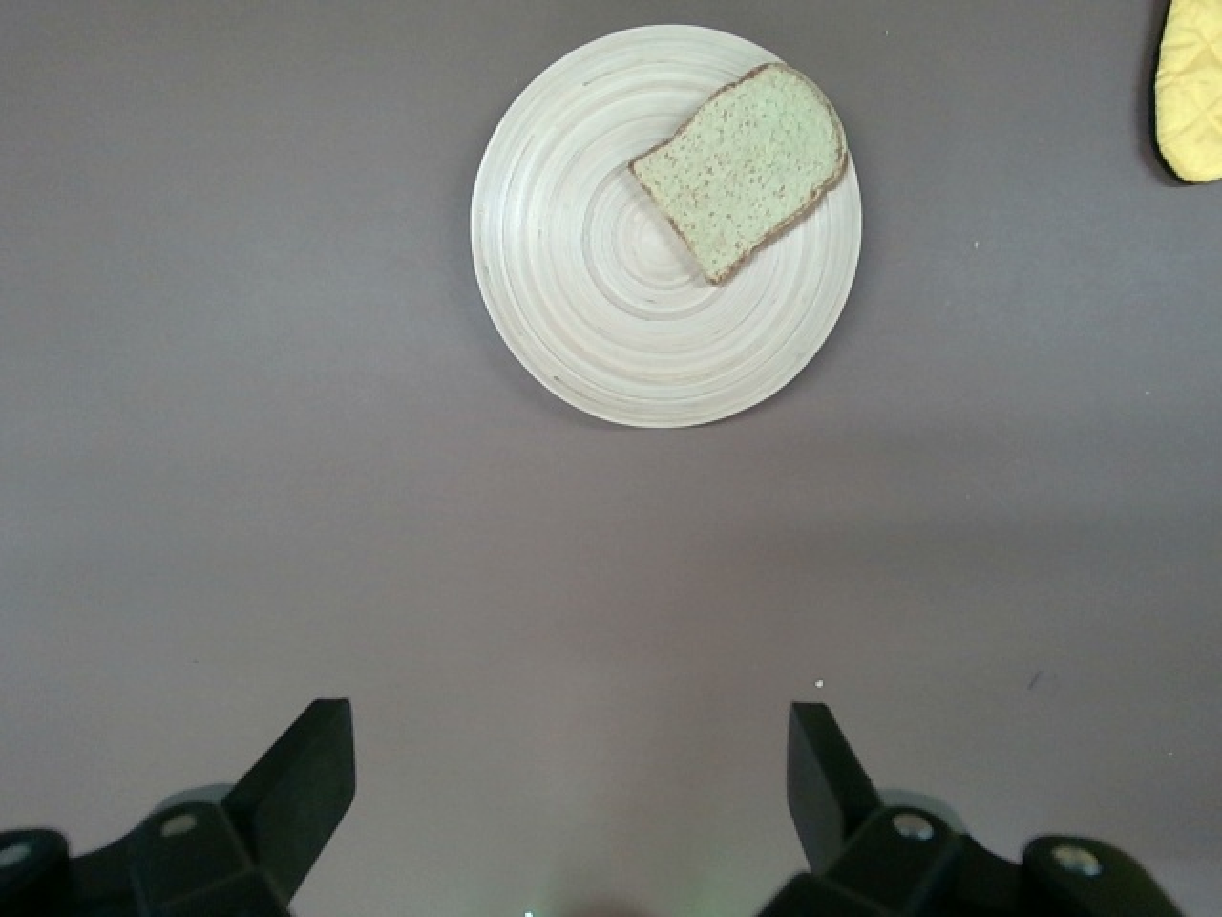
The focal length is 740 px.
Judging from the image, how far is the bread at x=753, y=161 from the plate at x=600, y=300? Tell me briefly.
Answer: 15.9 centimetres or so.
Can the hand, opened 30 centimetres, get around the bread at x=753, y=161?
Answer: Yes.
